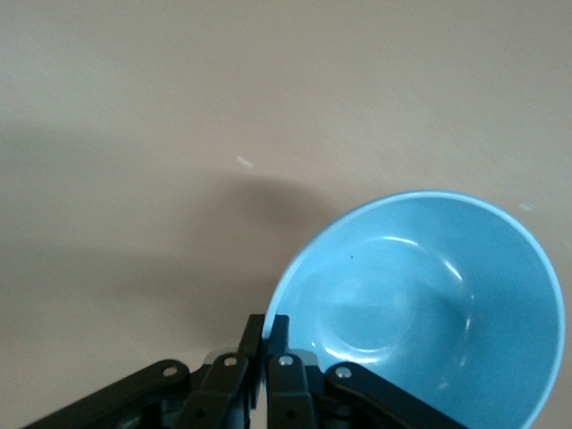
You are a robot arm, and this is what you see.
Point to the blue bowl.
<428, 304>
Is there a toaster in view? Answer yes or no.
no
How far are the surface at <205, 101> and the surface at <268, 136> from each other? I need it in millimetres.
Somewhere around 48 mm.
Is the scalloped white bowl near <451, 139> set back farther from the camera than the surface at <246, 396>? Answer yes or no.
The camera can't see the scalloped white bowl from here.
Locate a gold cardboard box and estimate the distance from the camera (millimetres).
The camera can't see the gold cardboard box from here.
